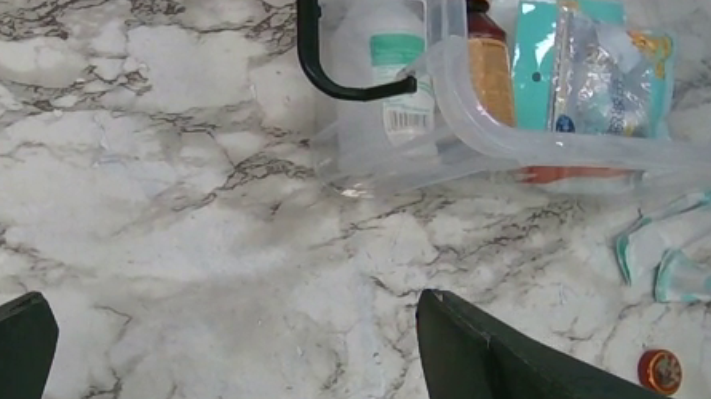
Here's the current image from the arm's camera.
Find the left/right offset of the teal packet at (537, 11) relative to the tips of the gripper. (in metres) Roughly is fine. 0.14 m right
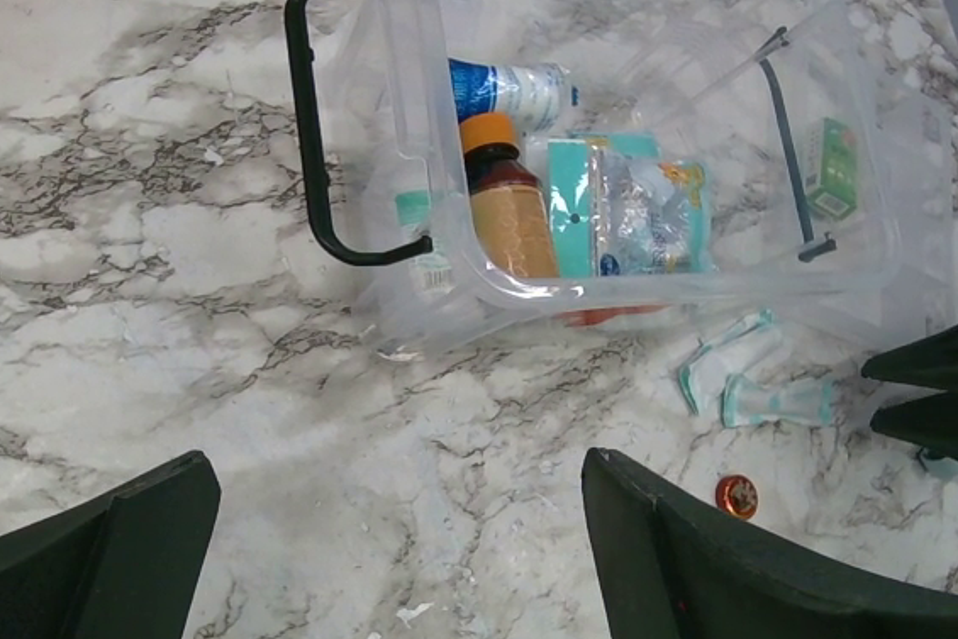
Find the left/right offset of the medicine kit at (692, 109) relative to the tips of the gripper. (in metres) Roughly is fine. 0.18 m right
